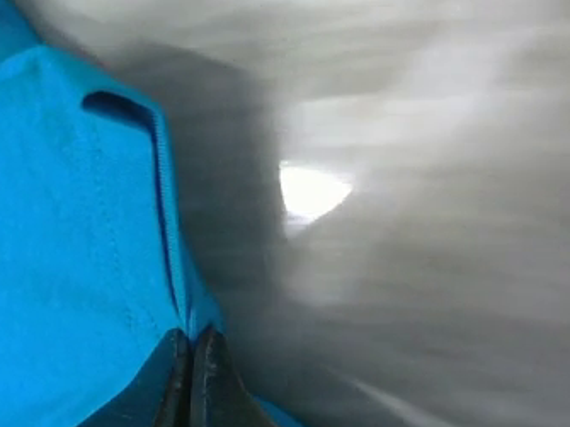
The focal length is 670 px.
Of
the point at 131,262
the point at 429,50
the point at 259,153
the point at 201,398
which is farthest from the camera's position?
the point at 131,262

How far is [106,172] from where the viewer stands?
155 mm

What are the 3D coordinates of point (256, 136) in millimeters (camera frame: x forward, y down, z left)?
(139, -16, 6)

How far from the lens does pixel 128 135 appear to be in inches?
5.79

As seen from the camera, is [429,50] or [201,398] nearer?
[201,398]

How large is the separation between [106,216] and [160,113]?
3.7 cm

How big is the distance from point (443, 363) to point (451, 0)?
0.227ft

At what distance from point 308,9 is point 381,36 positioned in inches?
0.58

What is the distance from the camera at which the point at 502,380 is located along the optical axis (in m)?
0.134

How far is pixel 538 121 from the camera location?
0.117 meters

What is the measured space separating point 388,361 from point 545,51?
6.7 centimetres

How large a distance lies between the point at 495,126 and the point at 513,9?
1.9cm

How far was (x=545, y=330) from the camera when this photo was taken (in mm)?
127

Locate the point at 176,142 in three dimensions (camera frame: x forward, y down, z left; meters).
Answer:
(0.148, -0.016, 0.024)

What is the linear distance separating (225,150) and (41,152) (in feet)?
0.168

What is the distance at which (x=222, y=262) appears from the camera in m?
0.153

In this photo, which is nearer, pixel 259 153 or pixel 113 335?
pixel 259 153

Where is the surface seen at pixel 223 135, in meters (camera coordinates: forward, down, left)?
(0.142, -0.016, 0.013)

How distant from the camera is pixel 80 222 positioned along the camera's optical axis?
0.165 meters

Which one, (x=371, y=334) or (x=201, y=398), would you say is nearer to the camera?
(x=201, y=398)

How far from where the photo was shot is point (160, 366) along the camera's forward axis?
11.5cm

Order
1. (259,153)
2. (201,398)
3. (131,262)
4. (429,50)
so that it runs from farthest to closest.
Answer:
1. (131,262)
2. (259,153)
3. (429,50)
4. (201,398)

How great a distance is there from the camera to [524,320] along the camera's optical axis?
0.420 ft
